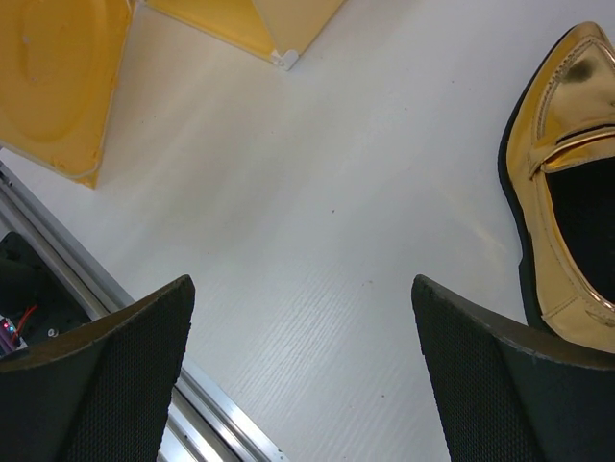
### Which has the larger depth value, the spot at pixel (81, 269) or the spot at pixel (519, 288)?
the spot at pixel (81, 269)

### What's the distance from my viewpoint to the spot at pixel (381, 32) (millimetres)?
446 millimeters

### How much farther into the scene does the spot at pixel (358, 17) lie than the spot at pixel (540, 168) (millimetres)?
184 millimeters

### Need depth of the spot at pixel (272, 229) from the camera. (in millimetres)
397 millimeters

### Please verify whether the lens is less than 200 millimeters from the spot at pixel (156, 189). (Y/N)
N

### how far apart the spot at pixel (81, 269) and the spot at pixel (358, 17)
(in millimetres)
463 millimeters

